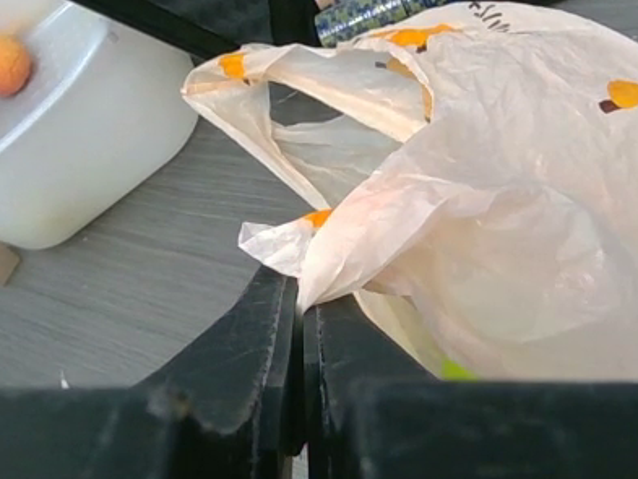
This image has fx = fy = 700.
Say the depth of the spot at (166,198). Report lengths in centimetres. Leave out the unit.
58.2
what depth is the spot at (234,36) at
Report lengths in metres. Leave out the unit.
0.495
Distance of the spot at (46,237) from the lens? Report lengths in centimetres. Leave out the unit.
59.8
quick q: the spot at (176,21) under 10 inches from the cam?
no
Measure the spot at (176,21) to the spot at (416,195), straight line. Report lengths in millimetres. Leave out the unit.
376
